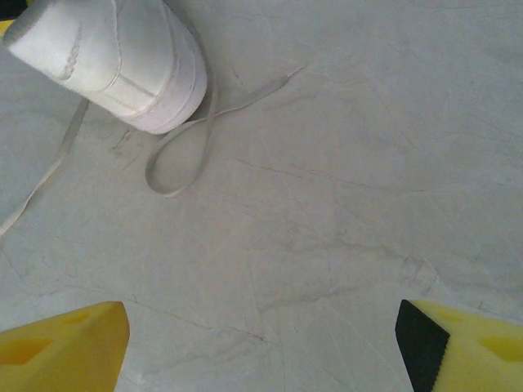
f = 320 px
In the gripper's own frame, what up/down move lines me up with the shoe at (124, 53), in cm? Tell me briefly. Move the gripper 6.6 centimetres up.
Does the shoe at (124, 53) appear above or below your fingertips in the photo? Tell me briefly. The shoe at (124, 53) appears above the fingertips in the photo.
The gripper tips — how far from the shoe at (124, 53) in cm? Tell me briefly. Distance from the fingertips to the shoe at (124, 53): 16.5 centimetres.
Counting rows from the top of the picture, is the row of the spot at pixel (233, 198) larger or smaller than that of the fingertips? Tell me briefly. The row number is smaller for the spot at pixel (233, 198).
